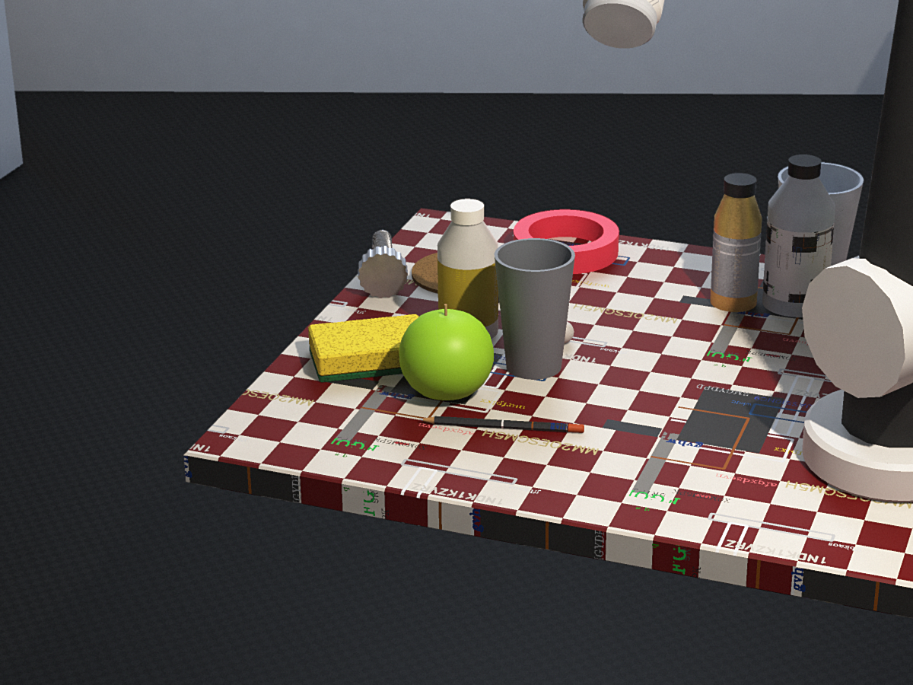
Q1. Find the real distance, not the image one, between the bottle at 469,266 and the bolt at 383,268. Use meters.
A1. about 0.14 metres

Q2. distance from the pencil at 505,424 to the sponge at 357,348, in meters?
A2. about 0.17 metres

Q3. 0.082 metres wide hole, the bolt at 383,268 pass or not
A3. yes

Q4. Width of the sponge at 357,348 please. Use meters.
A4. about 0.08 metres

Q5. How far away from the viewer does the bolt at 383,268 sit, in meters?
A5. about 1.95 metres

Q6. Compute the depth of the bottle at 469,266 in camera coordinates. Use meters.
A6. about 1.84 metres

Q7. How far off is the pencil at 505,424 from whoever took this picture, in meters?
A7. about 1.73 metres

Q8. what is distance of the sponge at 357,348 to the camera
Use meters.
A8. about 1.82 metres

